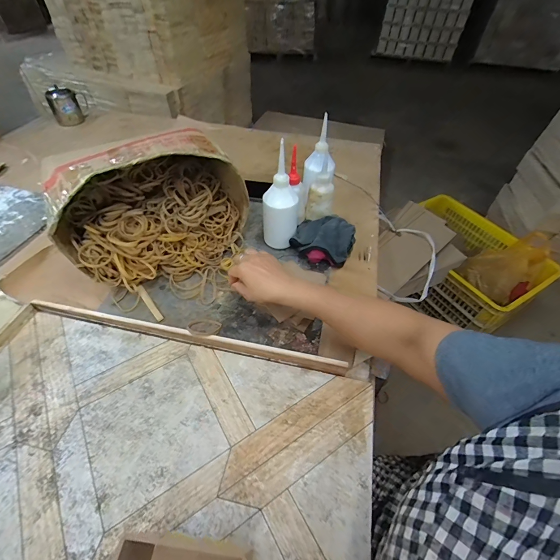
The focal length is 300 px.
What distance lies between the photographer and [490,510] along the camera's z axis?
0.20 metres

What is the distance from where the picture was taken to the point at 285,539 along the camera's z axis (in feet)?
1.10

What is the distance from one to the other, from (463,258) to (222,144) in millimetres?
829

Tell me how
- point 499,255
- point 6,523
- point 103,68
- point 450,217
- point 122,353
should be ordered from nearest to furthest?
point 6,523
point 122,353
point 499,255
point 450,217
point 103,68

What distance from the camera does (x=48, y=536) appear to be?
33.7 centimetres

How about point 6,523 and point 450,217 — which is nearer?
point 6,523

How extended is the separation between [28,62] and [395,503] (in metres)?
2.60

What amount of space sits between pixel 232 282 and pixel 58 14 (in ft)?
6.54

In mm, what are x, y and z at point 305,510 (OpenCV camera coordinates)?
(30, 275, 353)

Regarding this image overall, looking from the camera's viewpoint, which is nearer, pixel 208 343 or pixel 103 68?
pixel 208 343

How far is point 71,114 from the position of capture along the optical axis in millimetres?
1004

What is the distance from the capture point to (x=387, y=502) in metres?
0.39

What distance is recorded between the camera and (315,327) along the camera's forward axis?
50.8 cm

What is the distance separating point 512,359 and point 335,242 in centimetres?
38.3

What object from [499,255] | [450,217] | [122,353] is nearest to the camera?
[122,353]

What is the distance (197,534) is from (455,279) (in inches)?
44.99

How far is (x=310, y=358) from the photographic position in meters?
0.46

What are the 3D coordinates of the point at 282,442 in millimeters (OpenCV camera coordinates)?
(3, 220, 399)

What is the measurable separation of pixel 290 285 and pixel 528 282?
45.02 inches

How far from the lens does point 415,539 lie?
0.767ft

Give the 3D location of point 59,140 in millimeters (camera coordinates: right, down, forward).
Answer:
(-699, -442, 938)

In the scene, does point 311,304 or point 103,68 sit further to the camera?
point 103,68

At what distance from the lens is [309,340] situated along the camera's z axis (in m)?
0.50
